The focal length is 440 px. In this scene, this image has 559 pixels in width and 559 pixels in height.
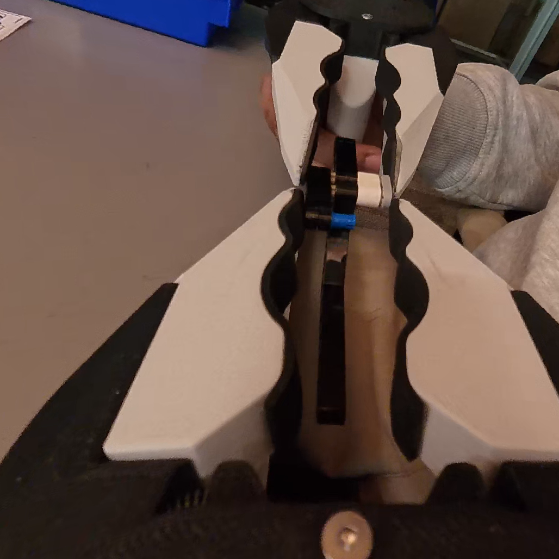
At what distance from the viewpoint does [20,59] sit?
13.24 inches

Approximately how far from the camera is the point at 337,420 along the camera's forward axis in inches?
5.38

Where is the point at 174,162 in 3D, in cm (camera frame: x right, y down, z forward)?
(-6.4, -7.8, 29.3)

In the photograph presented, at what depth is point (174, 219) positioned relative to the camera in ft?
0.840

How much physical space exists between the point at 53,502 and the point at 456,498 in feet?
0.172

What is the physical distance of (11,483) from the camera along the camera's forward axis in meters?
0.069

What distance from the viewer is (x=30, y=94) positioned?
30.8 cm

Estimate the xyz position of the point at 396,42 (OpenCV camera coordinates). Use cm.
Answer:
(6.0, -12.2, 20.6)

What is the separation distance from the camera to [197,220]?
0.848 feet

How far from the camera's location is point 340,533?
5.4cm

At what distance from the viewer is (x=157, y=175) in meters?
0.279

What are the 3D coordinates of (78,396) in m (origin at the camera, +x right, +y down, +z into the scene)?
(-0.031, 0.018, 0.079)

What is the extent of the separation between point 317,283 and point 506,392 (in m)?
0.180

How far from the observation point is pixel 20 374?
7.22 inches

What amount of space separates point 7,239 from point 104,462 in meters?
0.187
